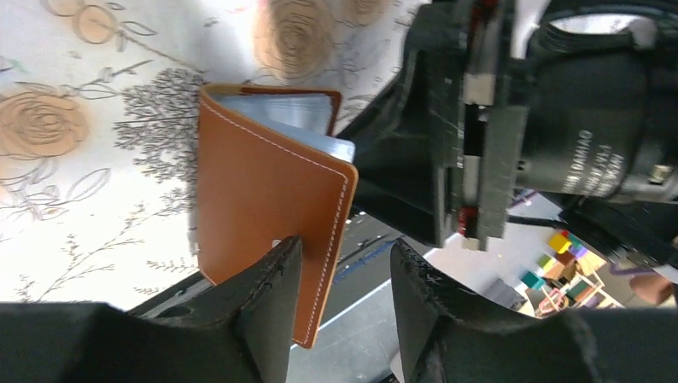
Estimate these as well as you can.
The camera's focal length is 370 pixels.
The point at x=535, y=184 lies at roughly 12.8 cm from the camera.
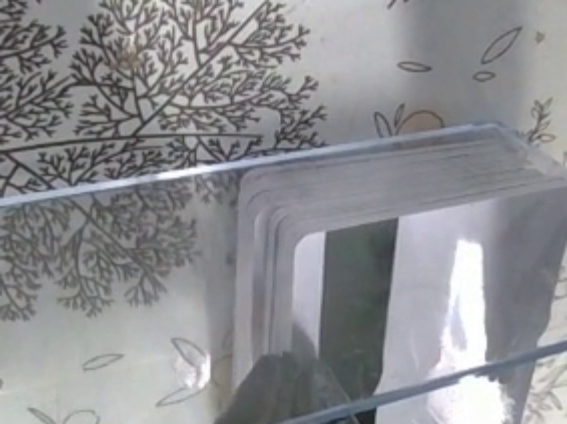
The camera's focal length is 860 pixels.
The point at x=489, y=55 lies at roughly 16.0 cm from the camera.
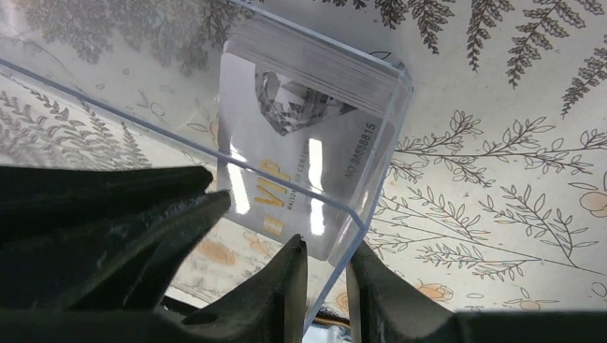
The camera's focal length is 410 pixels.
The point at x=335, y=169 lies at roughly 13.5 cm from the camera.
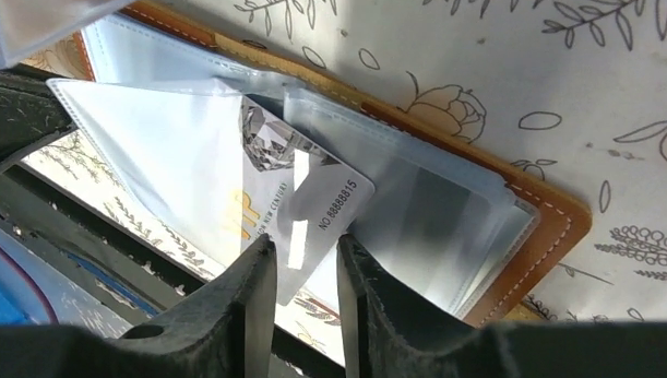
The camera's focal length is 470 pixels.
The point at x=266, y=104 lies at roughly 12.9 cm from the camera.
